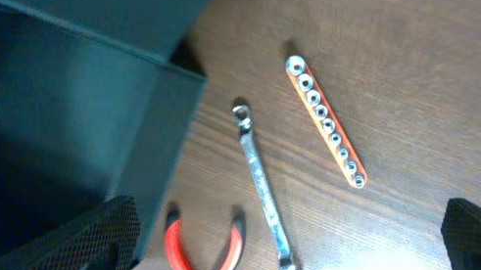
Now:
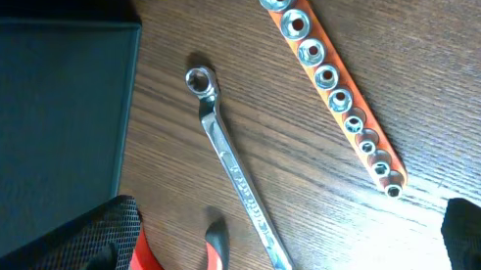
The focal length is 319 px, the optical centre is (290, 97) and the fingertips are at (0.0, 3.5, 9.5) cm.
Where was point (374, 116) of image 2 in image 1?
[347, 137]
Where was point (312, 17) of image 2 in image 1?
[314, 79]
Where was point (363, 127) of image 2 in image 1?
[341, 142]
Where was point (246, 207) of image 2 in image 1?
[262, 202]
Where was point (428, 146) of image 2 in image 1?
[380, 160]
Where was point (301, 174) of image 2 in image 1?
[300, 179]
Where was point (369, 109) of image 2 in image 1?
[344, 132]
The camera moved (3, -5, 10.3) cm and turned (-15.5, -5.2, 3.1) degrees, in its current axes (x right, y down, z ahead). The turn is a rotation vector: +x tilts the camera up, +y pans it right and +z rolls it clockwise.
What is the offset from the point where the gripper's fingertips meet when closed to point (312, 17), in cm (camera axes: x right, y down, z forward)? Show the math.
Same point in image 1: (314, 79)
Lens distortion: small
With the camera's turn undone = (314, 79) rotated by (15.5, 5.2, -3.1) degrees = (342, -14)
Disparity in y = -14 − 17 = -31 px
Pixels from centre = -14 − 97 = -111 px
Depth = (focal length × move down − pixels from centre × move ahead) / disparity = (319 × (-5) − (-111) × 10.3) / (-31) = (-1595 − (-1143.3)) / (-31) = -451.7 / (-31) = 14.6 cm
Right of the camera = (x − centre x) × depth / focal length = (312 − 290) × 14.6 / 319 = 1.0 cm
Down from the camera = (y − centre y) × depth / focal length = (17 − 97) × 14.6 / 319 = -3.7 cm
Offset = (right, down, depth) − fingertips = (1.0, -3.7, 14.6) − (0.0, 3.5, 9.5) = (1.0, -7.2, 5.1) cm
Is that point where the fingertips would close? no
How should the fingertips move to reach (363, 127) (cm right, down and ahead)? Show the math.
Same point in image 1: (341, 142)
Lens distortion: small
With the camera's turn undone = (341, 142) rotated by (15.5, 5.2, -3.1) degrees = (371, 51)
Disparity in y = 51 − 127 = -76 px
Pixels from centre = 51 − 97 = -46 px
Depth = (focal length × move down − pixels from centre × move ahead) / disparity = (319 × (-5) − (-46) × 10.3) / (-76) = (-1595 − (-473.8)) / (-76) = -1121.2 / (-76) = 14.8 cm
Right of the camera = (x − centre x) × depth / focal length = (363 − 290) × 14.8 / 319 = 3.4 cm
Down from the camera = (y − centre y) × depth / focal length = (127 − 97) × 14.8 / 319 = 1.4 cm
Offset = (right, down, depth) − fingertips = (3.4, 1.4, 14.8) − (0.0, 3.5, 9.5) = (3.4, -2.1, 5.3) cm
Is that point where the fingertips would close? no
